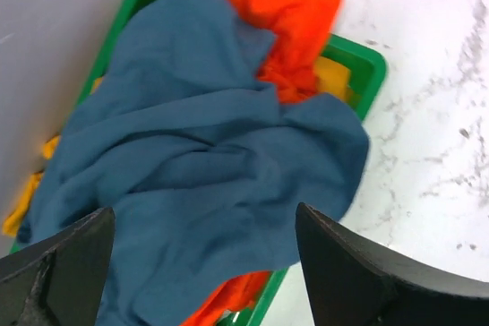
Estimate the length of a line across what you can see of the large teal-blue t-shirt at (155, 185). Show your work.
Real size ~ 17.0 cm
Edges: (76, 108), (244, 273)
Size in pixels = sqrt((244 - 76)**2 + (273 - 108)**2) = 235 px
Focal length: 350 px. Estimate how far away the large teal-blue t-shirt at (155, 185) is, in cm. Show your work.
Depth = focal length * real size / size in pixels = 350 * 17.0 / 235 = 25.3 cm
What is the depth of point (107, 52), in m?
0.321
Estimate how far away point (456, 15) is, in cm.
34.0
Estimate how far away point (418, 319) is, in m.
0.063
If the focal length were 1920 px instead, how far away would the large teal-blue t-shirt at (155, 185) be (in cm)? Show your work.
Depth = focal length * real size / size in pixels = 1920 * 17.0 / 235 = 138.9 cm
